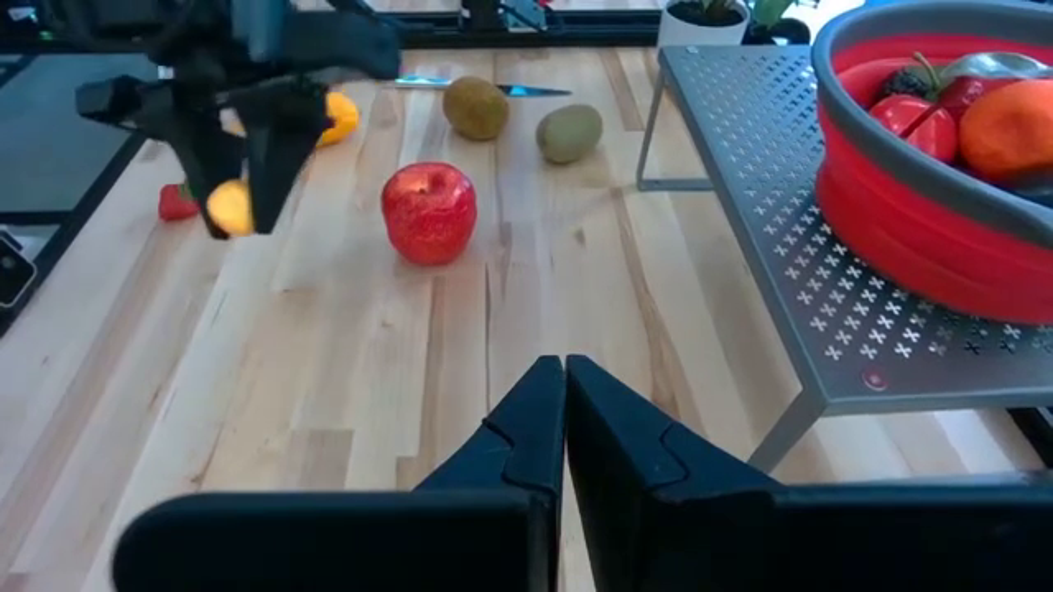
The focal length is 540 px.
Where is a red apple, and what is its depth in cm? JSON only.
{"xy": [430, 191], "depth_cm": 40.6}
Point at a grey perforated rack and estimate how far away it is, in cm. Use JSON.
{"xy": [890, 354], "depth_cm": 23.1}
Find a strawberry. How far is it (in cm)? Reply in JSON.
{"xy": [176, 206], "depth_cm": 47.5}
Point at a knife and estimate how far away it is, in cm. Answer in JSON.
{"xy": [430, 83], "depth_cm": 64.3}
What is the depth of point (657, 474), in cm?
6.1
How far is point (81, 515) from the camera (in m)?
0.313
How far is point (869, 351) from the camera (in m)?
0.233
